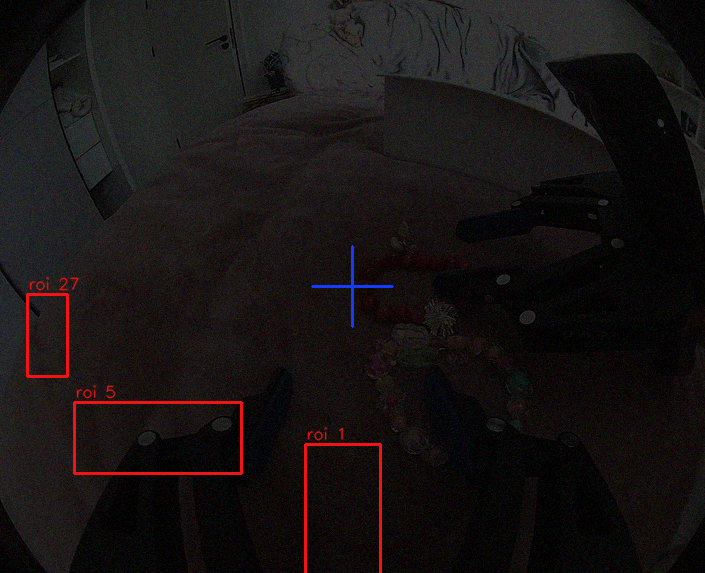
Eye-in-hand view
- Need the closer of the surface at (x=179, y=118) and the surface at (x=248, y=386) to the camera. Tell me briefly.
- Looks like the surface at (x=248, y=386).
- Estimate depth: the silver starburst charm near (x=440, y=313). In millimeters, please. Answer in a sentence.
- Its depth is about 136 millimeters.
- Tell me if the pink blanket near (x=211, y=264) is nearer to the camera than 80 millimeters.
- No.
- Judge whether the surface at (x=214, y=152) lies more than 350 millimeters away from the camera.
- No.
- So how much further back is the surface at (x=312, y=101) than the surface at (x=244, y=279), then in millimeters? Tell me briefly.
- 266 millimeters.
